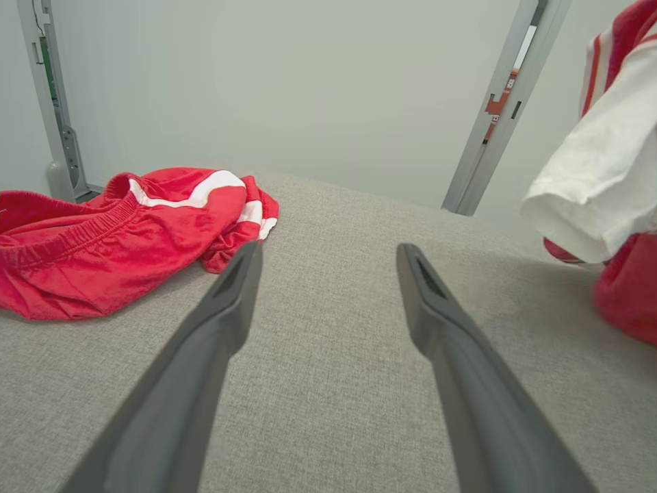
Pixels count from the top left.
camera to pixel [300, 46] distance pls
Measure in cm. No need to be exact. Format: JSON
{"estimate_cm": 66}
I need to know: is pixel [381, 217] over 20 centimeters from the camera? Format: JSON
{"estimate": true}
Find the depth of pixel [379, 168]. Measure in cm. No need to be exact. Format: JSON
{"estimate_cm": 76}
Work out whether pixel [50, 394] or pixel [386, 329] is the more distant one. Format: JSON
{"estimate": "pixel [386, 329]"}
